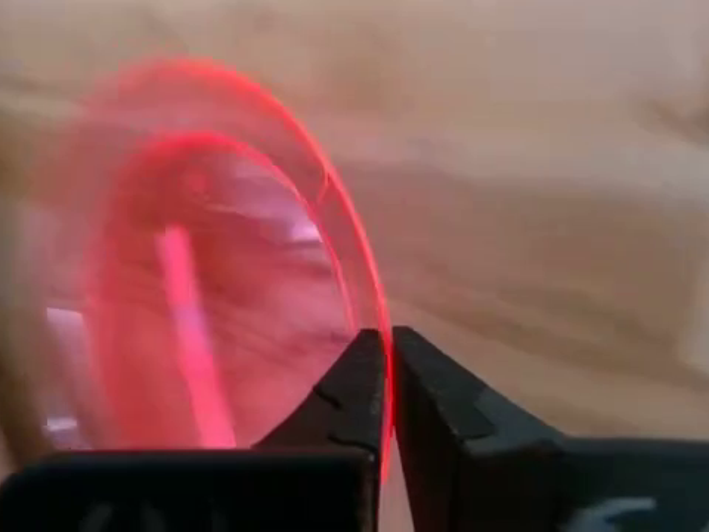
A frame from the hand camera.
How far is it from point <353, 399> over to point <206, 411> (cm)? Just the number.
9.9
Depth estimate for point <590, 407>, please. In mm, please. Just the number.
106
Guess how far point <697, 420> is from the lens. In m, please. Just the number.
0.097
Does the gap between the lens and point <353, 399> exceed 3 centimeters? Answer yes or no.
yes
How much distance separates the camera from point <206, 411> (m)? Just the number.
0.153
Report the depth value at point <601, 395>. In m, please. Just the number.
0.104
